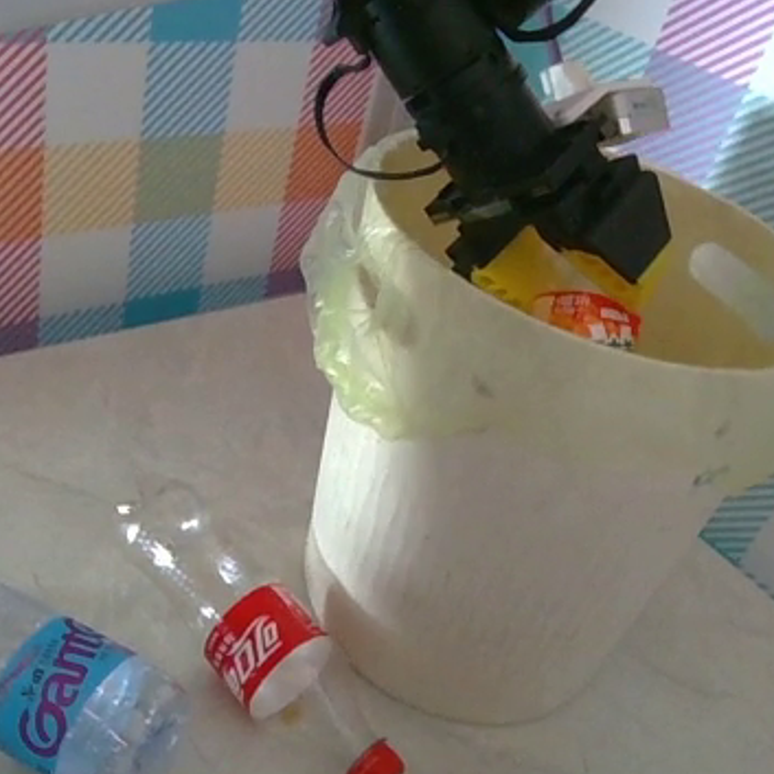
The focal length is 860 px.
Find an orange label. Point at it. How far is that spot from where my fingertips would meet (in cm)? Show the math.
Where the fingertips would meet: pixel (367, 639), depth ≈ 9.3 cm
Orange label: pixel (595, 316), depth ≈ 42.4 cm
Forward = object depth - fingertip depth = 42.4 - 9.3 = 33.1 cm
Right of the fingertips ≈ 11.7 cm
Down from the fingertips ≈ -3.4 cm
Total distance = sqrt(forward^2 + right^2 + down^2) = sqrt(33.1^2 + 11.7^2 + (-3.4)^2) = 35.3 cm
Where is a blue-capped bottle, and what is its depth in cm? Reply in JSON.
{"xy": [60, 696], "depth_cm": 42.1}
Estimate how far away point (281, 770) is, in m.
0.483
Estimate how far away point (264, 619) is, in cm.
48.9
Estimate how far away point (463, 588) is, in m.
0.468
